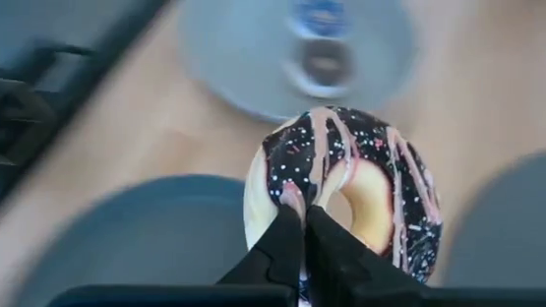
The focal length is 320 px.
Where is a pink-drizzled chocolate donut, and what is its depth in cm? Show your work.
Pixel: (334, 151)
Edge pixels: (251, 168), (438, 205)
Size in pixels = sqrt((438 - 251)^2 + (205 - 168)^2) = 191 px
Real size: about 7.4 cm
Distance = focal length * real size / size in pixels = 320 * 7.4 / 191 = 12.4 cm
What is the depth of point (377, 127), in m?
0.126
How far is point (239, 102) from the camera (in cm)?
23.0
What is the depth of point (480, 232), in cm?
22.1
